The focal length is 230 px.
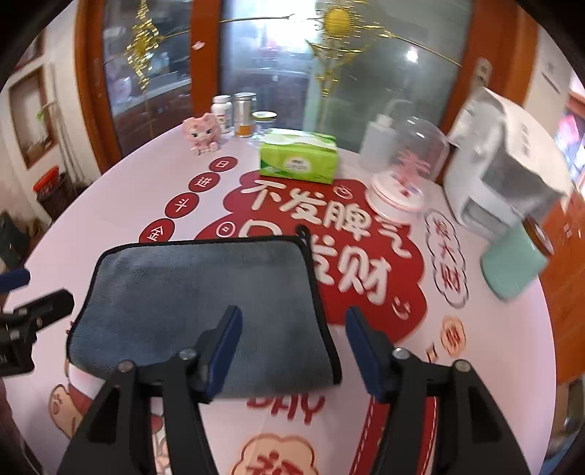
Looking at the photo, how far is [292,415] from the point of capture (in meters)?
0.168

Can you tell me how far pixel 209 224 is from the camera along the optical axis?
30.4 centimetres

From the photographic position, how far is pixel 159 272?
233 mm

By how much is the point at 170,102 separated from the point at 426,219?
1571mm

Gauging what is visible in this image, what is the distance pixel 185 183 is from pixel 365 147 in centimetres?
37.1

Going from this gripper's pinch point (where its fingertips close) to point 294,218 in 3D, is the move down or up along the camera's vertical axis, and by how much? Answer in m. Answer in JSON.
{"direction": "up", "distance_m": 0.085}

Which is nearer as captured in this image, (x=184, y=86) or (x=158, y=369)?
(x=158, y=369)

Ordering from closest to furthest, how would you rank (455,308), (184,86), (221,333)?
(221,333) < (455,308) < (184,86)

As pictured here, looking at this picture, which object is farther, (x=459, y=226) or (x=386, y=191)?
(x=459, y=226)

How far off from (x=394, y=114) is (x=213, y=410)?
57.2cm

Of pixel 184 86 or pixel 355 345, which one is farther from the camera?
pixel 184 86

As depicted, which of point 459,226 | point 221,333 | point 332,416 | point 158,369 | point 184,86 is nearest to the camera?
point 158,369

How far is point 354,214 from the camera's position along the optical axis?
350 mm

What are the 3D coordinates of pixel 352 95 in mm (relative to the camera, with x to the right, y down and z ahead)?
(145, -385, 440)

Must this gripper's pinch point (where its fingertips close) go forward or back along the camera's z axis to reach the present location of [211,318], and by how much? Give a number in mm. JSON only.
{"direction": "forward", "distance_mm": 77}

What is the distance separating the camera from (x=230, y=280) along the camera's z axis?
23.8 centimetres

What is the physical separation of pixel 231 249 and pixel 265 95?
47.1cm

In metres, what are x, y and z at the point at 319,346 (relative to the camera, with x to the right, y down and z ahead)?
(0.024, 0.088, 0.191)

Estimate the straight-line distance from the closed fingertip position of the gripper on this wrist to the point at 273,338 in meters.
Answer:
0.084

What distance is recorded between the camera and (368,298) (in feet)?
0.842

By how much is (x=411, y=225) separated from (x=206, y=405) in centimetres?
39.8

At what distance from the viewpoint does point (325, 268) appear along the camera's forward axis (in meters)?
0.279

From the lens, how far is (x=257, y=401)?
17.3 centimetres

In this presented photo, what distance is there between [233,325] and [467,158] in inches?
19.31

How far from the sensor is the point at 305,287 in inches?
9.33

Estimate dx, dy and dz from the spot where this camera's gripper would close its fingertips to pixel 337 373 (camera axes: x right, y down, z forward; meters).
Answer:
(0.037, 0.071, 0.043)

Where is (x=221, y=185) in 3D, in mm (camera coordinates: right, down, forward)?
(-125, -113, 361)
